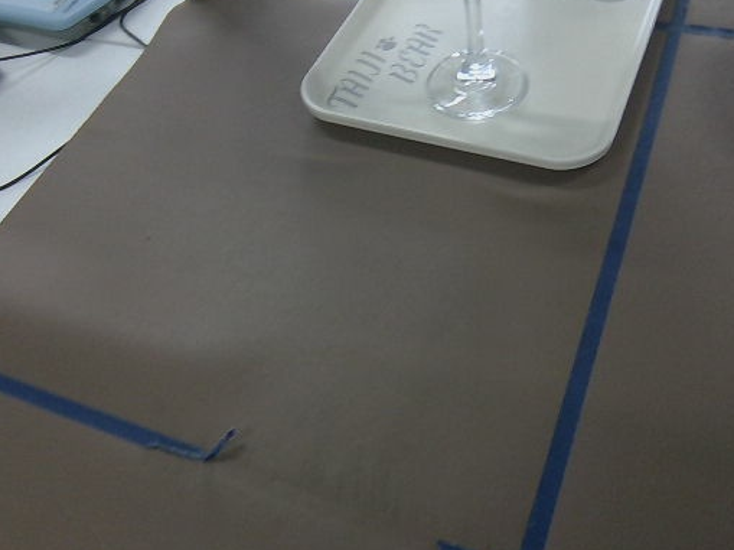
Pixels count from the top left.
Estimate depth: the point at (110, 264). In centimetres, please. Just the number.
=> 44.0
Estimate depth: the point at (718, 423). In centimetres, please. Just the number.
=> 31.1
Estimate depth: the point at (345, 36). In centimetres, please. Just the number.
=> 52.4
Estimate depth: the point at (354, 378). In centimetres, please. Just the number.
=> 36.1
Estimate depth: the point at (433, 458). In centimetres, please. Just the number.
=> 32.8
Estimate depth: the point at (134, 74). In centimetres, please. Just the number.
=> 55.6
